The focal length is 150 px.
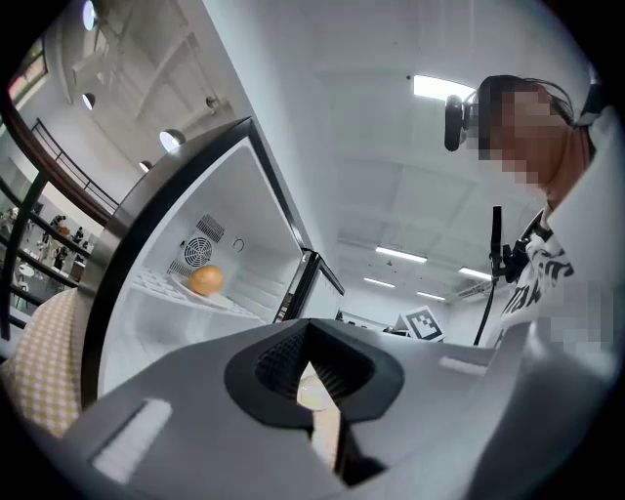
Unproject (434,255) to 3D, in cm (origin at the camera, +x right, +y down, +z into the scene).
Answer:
(381.3, 19.4, 381.0)

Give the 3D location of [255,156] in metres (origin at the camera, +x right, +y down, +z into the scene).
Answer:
(-0.086, -0.142, 0.196)

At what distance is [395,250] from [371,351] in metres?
3.742

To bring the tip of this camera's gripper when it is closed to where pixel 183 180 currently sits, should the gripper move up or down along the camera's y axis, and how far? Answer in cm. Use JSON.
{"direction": "up", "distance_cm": 12.4}

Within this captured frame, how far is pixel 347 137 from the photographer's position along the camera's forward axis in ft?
7.213

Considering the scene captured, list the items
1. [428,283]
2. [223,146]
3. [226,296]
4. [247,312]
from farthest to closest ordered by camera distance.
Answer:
[428,283] > [226,296] > [247,312] > [223,146]

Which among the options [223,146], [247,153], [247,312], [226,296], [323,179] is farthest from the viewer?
[323,179]

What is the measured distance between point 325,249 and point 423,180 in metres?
2.696

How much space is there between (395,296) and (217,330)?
7.675 metres

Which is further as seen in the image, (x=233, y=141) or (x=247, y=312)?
(x=247, y=312)

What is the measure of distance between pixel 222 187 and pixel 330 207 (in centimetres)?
329.2

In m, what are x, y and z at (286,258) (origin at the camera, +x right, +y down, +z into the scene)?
(-0.082, 0.030, 0.483)

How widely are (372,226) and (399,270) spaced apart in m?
2.686

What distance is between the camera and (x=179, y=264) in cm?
29.3

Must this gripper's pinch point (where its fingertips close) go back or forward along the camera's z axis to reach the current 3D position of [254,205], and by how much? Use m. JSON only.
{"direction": "forward", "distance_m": 0.196}

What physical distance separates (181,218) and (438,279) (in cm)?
709.9

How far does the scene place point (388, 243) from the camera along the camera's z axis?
13.992 ft

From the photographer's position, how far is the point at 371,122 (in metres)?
1.826

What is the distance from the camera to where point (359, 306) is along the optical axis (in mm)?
6345

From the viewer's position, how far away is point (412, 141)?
5.902 feet

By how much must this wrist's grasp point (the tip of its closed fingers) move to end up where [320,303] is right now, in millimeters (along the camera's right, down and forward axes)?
(28, 155, 437)

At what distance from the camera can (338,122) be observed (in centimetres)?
200.7

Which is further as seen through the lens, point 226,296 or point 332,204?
point 332,204

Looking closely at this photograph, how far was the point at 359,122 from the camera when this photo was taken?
74.56 inches

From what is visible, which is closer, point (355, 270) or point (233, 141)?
point (233, 141)

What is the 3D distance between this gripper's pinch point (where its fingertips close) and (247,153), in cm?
23.6

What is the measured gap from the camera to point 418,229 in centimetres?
335.3
